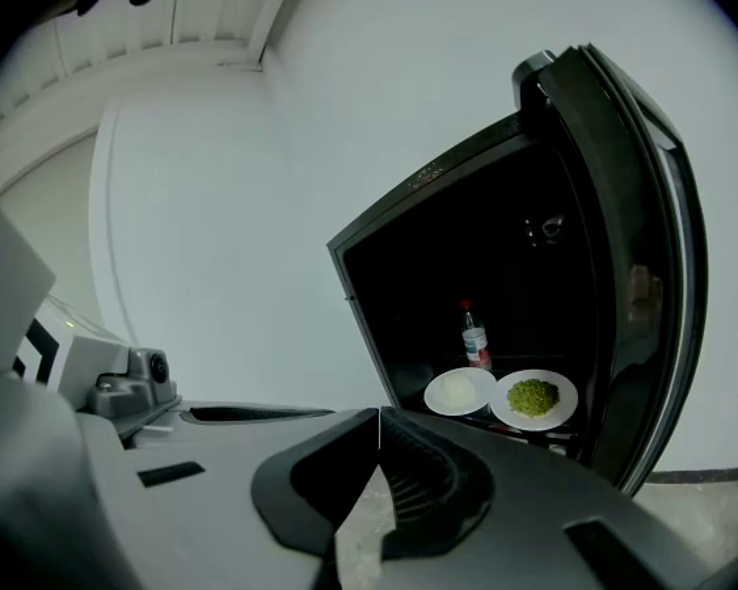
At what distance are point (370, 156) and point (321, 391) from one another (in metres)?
0.978

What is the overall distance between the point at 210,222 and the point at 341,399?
3.192ft

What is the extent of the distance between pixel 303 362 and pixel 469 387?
0.689 meters

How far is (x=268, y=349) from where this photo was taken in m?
0.744

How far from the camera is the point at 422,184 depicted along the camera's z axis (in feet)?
0.632

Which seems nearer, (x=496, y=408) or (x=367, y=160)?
(x=496, y=408)

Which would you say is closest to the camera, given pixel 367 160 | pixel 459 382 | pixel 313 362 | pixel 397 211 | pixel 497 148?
pixel 497 148

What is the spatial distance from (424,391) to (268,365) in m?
0.631

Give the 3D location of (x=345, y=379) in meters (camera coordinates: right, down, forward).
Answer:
(-0.117, 0.406, 0.901)

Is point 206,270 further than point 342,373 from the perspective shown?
No

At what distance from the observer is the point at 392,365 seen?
37.0 centimetres

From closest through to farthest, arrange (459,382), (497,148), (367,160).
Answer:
(497,148)
(459,382)
(367,160)

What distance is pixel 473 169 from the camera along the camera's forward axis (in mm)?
152

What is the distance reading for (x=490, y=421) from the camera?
0.869 ft

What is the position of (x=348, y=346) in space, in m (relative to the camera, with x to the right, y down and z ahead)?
(-0.102, 0.248, 0.926)

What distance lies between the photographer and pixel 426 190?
0.192 meters

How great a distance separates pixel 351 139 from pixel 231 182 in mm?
549

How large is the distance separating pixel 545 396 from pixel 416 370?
0.258 metres

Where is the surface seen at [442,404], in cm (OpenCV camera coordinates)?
(14.6, 21.8, 34.5)

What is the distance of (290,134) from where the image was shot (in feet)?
2.899

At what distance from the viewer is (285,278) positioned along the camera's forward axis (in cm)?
81.8

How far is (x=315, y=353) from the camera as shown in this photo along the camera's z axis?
84.4 cm

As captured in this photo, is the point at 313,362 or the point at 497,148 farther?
the point at 313,362
